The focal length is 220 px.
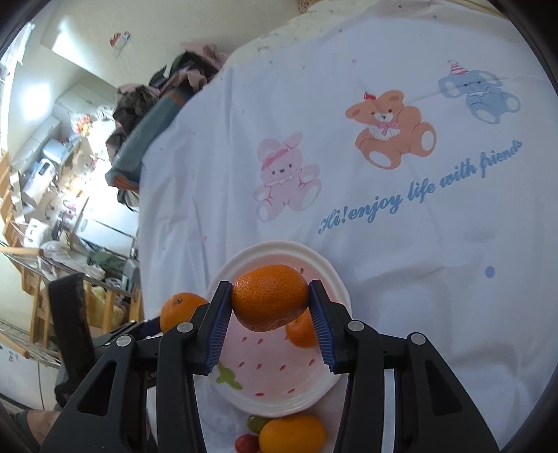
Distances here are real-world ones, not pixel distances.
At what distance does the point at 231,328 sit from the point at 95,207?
2609 mm

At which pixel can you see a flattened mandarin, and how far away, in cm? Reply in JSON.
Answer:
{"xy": [270, 296], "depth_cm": 10.4}

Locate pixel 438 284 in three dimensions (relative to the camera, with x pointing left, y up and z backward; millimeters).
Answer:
(-140, -43, -134)

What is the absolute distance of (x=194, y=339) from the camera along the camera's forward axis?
0.071m

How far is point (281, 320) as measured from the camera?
0.357 feet

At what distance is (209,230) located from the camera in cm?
35.5

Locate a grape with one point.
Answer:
(254, 423)

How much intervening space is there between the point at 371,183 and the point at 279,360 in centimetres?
21.8

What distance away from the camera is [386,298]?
6.37 inches

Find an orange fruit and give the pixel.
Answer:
(291, 433)

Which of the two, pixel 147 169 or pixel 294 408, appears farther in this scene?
pixel 147 169

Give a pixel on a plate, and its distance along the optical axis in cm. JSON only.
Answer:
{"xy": [334, 282], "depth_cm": 18.8}

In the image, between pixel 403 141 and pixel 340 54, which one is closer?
pixel 403 141

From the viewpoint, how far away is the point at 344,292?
0.176 meters

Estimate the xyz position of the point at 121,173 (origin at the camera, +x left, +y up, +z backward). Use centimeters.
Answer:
(36.8, 14.5, -42.6)

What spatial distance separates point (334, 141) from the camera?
0.262m

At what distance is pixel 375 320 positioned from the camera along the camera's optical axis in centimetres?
16.1

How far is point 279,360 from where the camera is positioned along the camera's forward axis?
20.6 cm

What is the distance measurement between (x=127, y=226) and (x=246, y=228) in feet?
8.388

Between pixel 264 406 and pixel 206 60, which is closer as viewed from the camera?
pixel 264 406

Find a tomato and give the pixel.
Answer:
(246, 443)

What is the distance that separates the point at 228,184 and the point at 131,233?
2463 mm
